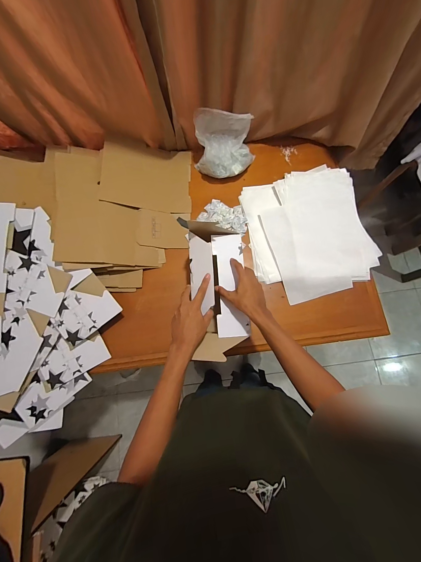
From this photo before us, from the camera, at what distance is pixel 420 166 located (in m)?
0.890

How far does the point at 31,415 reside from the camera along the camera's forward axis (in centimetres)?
67.7

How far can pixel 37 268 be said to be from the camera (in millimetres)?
684

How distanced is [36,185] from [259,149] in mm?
813

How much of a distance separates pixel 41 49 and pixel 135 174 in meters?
0.357

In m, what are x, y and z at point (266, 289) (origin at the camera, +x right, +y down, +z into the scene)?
(0.191, 0.027, 0.769)

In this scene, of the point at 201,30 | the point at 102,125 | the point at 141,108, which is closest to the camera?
the point at 201,30

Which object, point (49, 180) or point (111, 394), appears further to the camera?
point (111, 394)

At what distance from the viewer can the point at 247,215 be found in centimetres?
82.2

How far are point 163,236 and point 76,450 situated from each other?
4.019 feet

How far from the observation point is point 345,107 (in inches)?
28.39

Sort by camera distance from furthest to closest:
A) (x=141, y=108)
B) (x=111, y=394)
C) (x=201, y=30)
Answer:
(x=111, y=394)
(x=141, y=108)
(x=201, y=30)

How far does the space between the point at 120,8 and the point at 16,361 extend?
0.923 metres

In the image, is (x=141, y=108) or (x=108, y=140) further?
(x=108, y=140)

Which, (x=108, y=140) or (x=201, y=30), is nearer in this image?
(x=201, y=30)

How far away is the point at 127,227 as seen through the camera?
76.8cm

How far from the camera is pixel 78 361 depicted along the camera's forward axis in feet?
2.316

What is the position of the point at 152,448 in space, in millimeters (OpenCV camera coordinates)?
(-98, 284, 385)

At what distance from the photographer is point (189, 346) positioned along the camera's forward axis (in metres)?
0.478

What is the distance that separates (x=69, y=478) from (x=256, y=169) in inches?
59.17

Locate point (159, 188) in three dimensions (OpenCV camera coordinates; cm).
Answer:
(-19.0, -34.5, 84.2)

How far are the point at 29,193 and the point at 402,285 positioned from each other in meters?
2.126

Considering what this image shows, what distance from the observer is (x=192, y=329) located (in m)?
0.490
